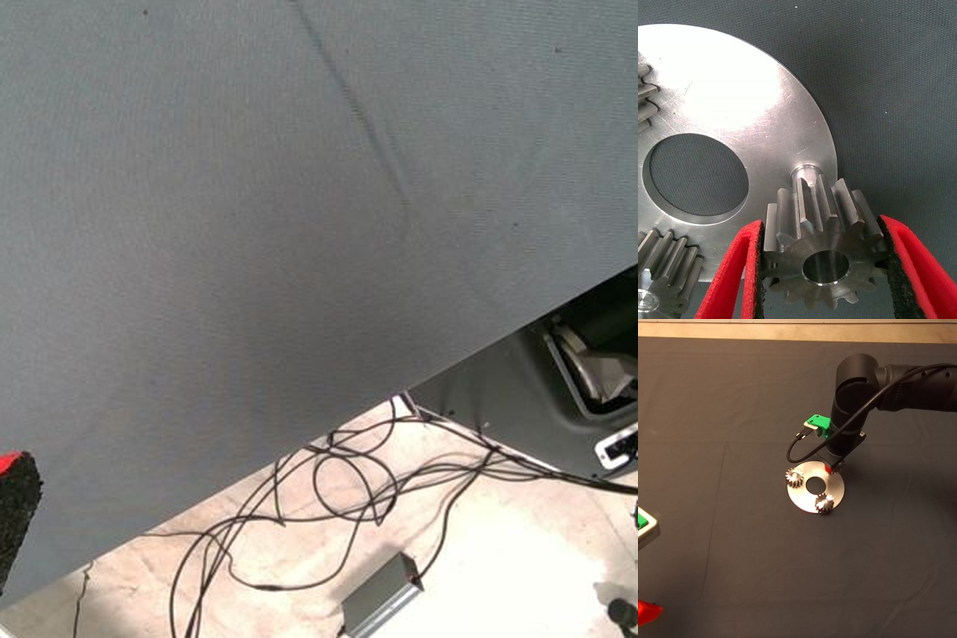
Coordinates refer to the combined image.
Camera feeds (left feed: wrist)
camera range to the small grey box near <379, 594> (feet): 5
